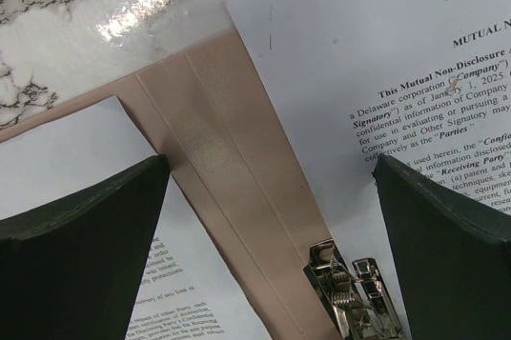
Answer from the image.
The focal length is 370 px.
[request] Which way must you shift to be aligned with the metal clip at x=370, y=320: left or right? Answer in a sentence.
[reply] To bring the tool in line with the metal clip, nudge it right.
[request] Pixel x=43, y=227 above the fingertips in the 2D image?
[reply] No.
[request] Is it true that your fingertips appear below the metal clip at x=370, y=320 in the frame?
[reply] No.
